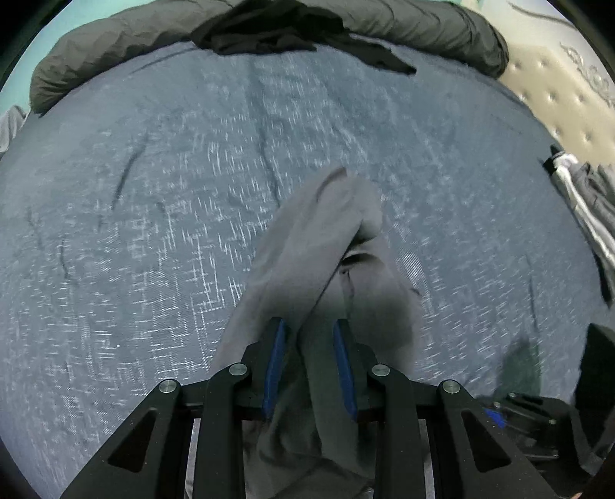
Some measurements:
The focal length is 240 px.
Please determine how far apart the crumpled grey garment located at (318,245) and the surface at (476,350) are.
I get 16.5 cm.
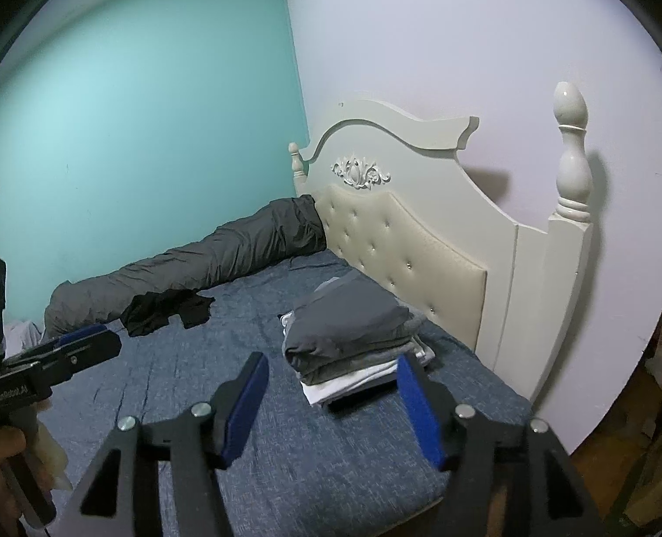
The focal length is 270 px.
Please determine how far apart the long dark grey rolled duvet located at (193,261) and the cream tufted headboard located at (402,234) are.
I get 100.5 cm.
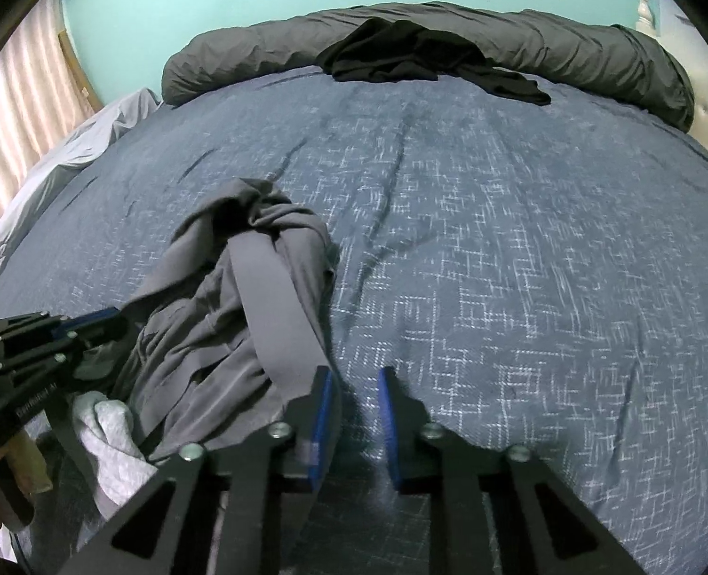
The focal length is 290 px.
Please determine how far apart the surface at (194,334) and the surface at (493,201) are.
I get 22.0 cm.
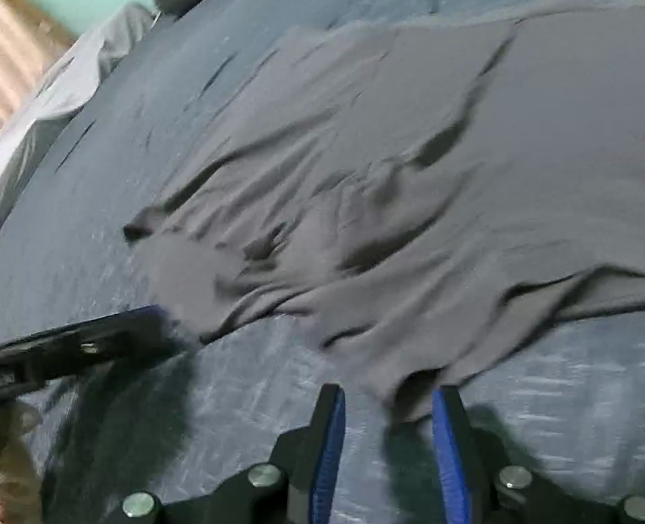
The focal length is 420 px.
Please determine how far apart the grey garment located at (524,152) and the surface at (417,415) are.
I get 11.6 cm.
